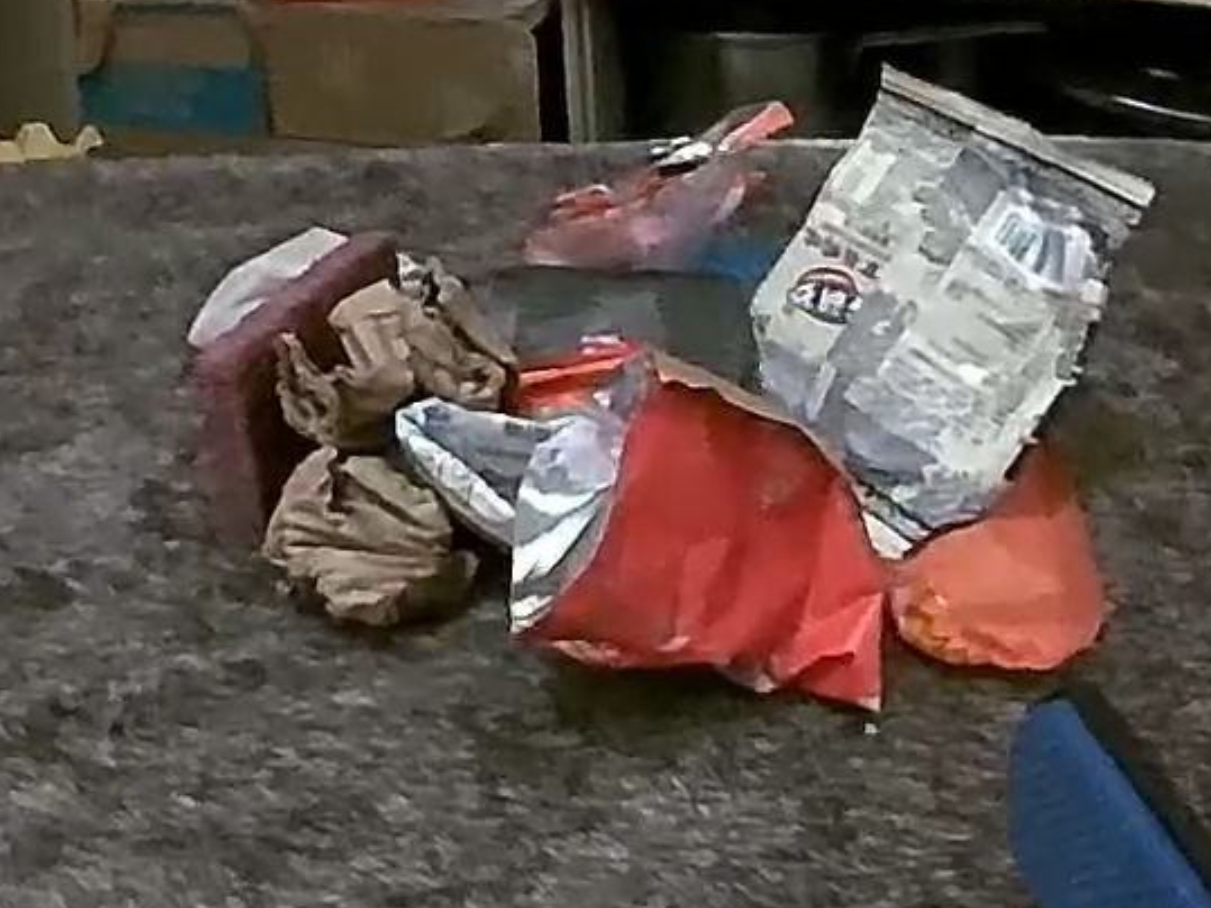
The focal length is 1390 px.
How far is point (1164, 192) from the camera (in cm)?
57.2
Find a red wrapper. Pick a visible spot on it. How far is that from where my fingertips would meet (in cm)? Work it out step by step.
Where the fingertips would meet: at (428, 683), depth ≈ 13.1 cm
Red wrapper: at (724, 556), depth ≈ 27.3 cm
Forward = object depth − fingertip depth = 27.3 − 13.1 = 14.2 cm
Right of the fingertips ≈ 5.9 cm
Down from the fingertips ≈ 1.3 cm
Straight-line distance = √(forward² + right² + down²) = √(14.2² + 5.9² + 1.3²) = 15.4 cm
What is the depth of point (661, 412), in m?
0.266
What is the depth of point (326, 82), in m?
0.943
